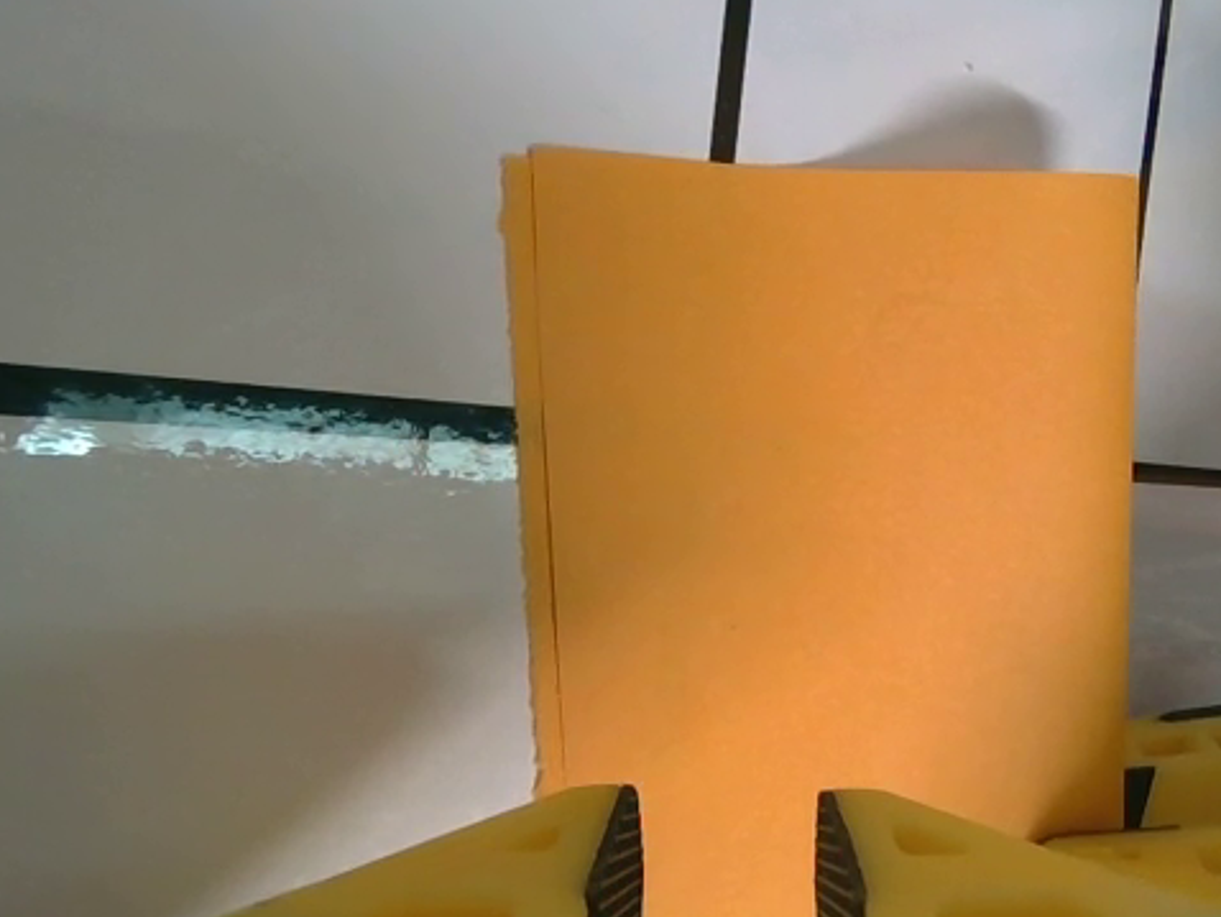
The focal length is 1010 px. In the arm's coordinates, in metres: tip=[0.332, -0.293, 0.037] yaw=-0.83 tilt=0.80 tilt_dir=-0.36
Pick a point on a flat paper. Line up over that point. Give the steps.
Flat paper: at (823, 486)
Going straight down, the gripper lands at: (566, 746)
Gap right in the picture ≈ 0.035 m
Gap up in the picture ≈ 0.026 m
Picture right, in the arm's axes = (cos(yaw), sin(yaw)) = (cos(-0.83), sin(-0.83)) = (0.675, -0.738)
Picture up, in the arm's axes = (-sin(yaw), cos(yaw)) = (0.738, 0.675)
Move = gap right × picture right + gap up × picture up = 0.035 × (0.675, -0.738) + 0.026 × (0.738, 0.675) = (0.043, -0.008) m
Goal = tip + move = (0.332, -0.293) + (0.043, -0.008) = (0.375, -0.301) m
Distance to move = √(0.043² + (-0.008)²) = 0.044 m
Lined up to begin with (within 0.02 m)? 0.044 ≥ 0.02, so no
